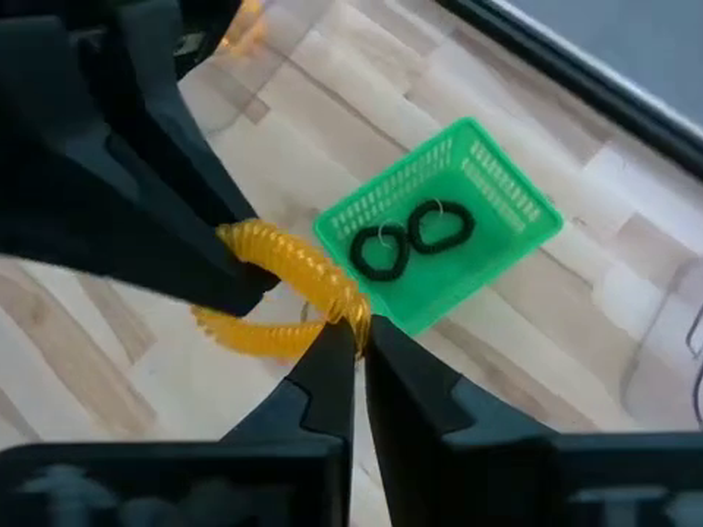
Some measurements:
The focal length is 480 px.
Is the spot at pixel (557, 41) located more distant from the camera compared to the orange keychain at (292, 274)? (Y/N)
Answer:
Y
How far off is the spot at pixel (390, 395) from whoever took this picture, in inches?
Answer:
3.2 inches
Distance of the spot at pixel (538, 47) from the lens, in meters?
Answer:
0.435 meters
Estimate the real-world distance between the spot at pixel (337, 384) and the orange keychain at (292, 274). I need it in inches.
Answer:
1.7 inches
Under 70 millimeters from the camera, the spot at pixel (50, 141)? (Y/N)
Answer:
N
